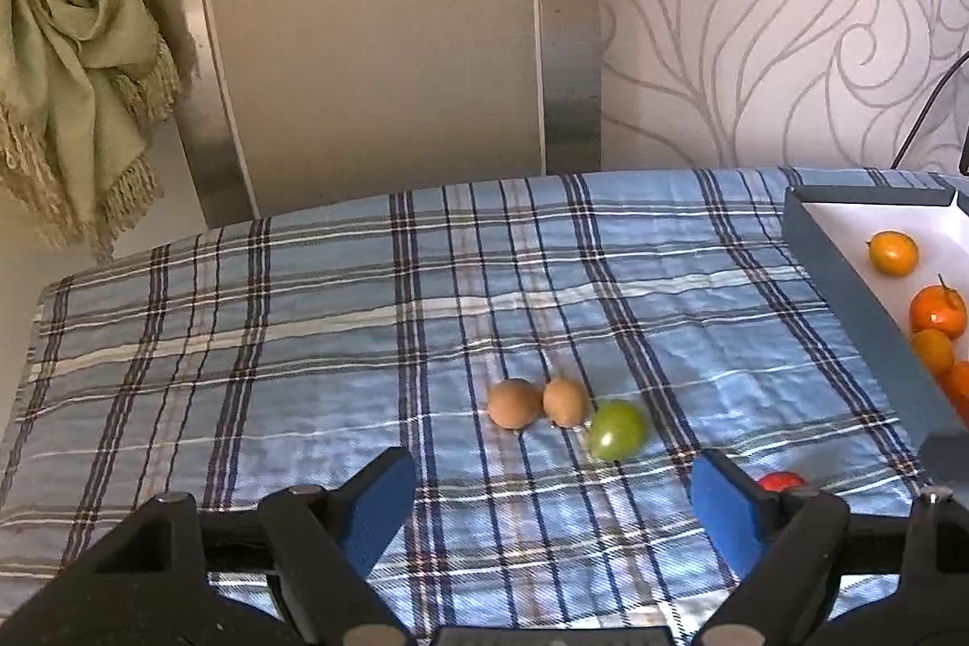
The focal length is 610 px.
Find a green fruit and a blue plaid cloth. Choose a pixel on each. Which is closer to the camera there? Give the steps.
Green fruit: at (617, 433), depth ≈ 27.2 cm
Blue plaid cloth: at (233, 363), depth ≈ 33.7 cm
Compare the depths: 27.2 < 33.7
Answer: green fruit
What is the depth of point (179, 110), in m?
0.445
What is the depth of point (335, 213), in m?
0.404
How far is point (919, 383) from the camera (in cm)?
26.2
